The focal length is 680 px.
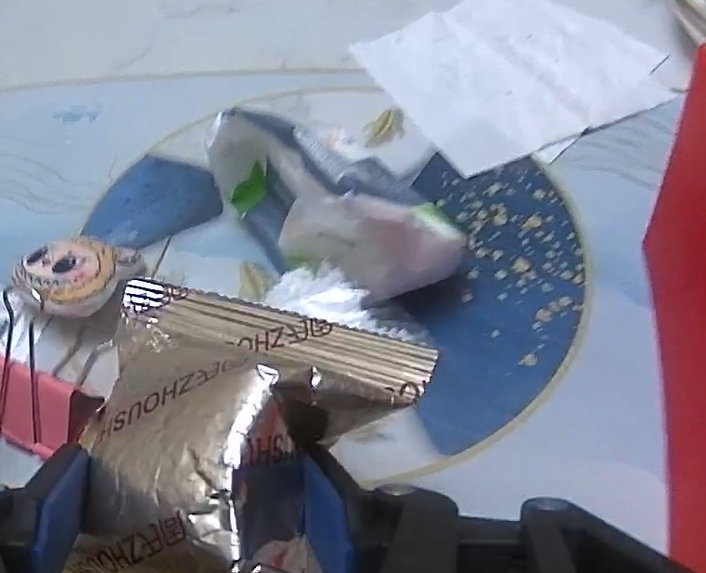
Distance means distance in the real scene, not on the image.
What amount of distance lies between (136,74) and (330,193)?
0.819 ft

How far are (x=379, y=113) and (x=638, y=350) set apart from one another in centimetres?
19.5

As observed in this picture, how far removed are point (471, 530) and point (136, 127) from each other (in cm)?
35.9

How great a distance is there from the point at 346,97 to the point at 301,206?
6.65 inches

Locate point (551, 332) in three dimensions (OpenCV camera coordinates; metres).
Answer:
(0.084, 0.019, 0.283)

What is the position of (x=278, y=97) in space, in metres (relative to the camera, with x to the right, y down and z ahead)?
(-0.042, -0.112, 0.401)

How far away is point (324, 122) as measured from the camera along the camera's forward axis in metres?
0.382

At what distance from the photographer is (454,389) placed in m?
0.268

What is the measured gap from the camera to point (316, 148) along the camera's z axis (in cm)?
25.4

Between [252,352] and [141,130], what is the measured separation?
0.290 m

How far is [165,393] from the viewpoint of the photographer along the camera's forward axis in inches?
5.34

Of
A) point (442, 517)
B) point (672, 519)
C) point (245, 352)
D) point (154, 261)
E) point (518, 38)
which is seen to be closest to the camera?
point (442, 517)

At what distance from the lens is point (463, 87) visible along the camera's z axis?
0.394 metres

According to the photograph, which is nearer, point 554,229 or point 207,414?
point 207,414

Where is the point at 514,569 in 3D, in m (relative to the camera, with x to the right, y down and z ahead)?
(0.024, 0.038, 0.088)

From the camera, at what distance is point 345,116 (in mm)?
385

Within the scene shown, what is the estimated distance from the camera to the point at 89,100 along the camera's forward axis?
16.44 inches

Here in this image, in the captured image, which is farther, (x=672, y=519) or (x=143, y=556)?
(x=672, y=519)

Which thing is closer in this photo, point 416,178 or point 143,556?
point 143,556

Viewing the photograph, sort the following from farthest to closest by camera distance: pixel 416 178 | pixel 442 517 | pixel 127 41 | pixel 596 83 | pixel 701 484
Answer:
1. pixel 127 41
2. pixel 596 83
3. pixel 416 178
4. pixel 701 484
5. pixel 442 517

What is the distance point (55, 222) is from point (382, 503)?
11.72 inches

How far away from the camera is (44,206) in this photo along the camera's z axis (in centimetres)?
35.0

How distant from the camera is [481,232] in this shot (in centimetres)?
32.1
